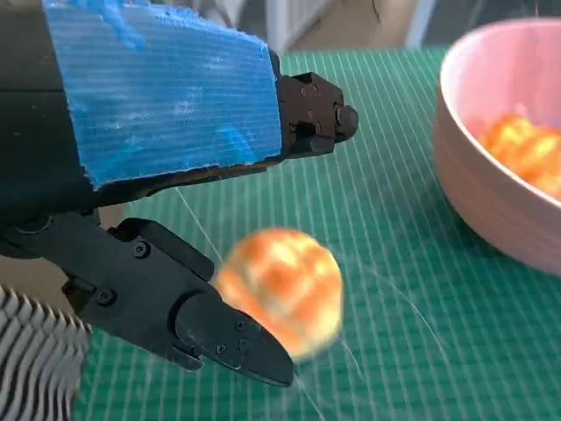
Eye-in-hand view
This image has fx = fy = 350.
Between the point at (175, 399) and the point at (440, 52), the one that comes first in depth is the point at (175, 399).
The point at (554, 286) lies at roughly 24.1 cm from the camera.
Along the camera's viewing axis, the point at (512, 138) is 23.2 cm out.
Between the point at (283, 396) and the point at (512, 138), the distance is 22.5 cm.
